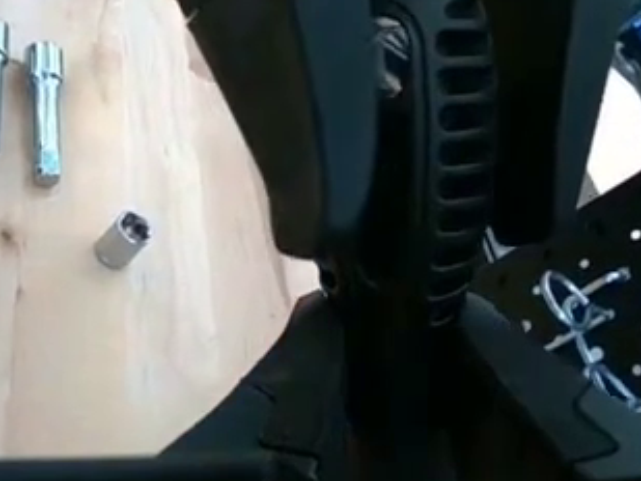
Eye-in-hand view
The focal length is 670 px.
distance camera to point [405, 411] = 96 millimetres
point [247, 314] camera range = 320 millimetres
point [289, 224] distance to camera = 82 millimetres
viewer distance to point [401, 411] = 96 millimetres
distance between point [480, 455] and point [86, 251] = 228 millimetres
camera-to-point [272, 171] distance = 81 millimetres
